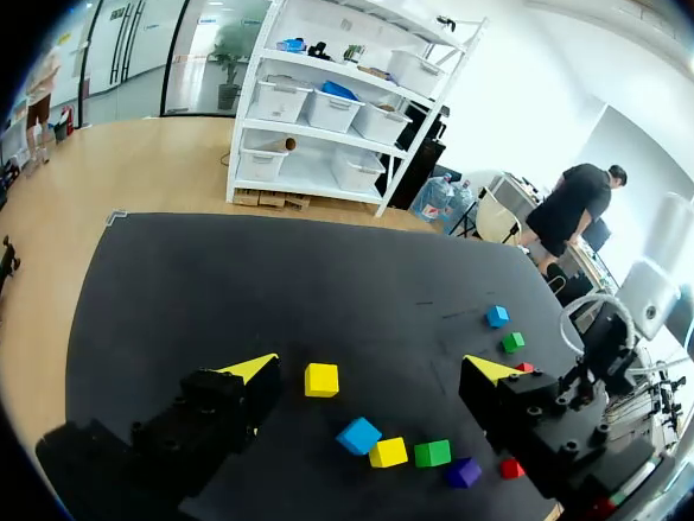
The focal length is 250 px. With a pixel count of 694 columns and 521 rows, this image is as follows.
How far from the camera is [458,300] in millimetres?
438

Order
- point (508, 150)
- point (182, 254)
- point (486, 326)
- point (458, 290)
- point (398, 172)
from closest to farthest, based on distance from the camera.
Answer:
point (182, 254), point (486, 326), point (458, 290), point (398, 172), point (508, 150)

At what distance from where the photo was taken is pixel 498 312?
0.409m

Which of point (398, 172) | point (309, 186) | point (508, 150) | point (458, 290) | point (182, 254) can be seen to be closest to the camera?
point (182, 254)

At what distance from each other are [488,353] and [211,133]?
280.0 cm

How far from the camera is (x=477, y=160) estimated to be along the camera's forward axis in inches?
97.12

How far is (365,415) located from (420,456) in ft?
0.272

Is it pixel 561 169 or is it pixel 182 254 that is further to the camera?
pixel 561 169

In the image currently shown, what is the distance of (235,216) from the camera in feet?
1.264

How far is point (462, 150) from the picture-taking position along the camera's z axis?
93.04 inches

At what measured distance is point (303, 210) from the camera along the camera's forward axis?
168.8cm

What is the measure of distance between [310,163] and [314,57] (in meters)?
0.863

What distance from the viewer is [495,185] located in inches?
103.39

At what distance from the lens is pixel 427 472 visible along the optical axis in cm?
20.5

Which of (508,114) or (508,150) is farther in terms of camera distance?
(508,150)

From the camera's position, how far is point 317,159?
73.71 inches

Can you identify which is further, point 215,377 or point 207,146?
point 207,146

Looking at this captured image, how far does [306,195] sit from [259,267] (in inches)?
58.53

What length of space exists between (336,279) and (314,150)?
178.9 cm

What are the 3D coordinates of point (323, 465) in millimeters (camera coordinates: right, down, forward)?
(-30, 208, 190)

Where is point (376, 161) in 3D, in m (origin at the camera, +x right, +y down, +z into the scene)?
(0.209, -0.730, 1.740)

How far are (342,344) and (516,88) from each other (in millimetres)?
3090

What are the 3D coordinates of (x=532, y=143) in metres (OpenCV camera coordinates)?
(2.301, -1.536, 2.266)
